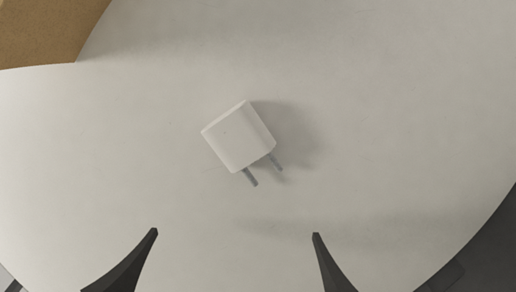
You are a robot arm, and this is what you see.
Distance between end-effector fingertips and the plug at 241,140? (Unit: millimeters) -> 63mm
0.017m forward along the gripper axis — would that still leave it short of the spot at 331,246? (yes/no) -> yes
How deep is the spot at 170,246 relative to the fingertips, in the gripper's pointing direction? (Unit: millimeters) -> 30mm
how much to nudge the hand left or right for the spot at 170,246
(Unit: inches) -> left 2.4in
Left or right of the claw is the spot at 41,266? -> left
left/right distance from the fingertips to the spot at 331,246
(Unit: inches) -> right 3.2in
